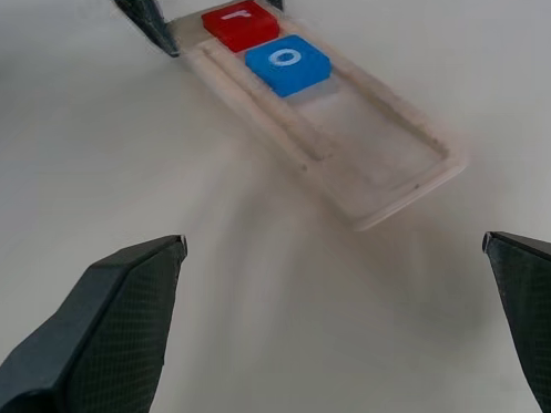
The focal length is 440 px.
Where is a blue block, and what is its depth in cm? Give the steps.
Location: (286, 63)
Edge pixels: (260, 77), (319, 50)
Size in the image = sqrt((319 - 260)^2 + (77 - 50)^2) = 65 px
Actual size ≈ 3.6 cm
Distance from the camera = focal length * actual size / size in the image = 440 * 3.6 / 65 = 24.4 cm
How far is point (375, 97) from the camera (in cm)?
22.3
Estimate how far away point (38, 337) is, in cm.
6.1
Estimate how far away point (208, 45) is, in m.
0.252
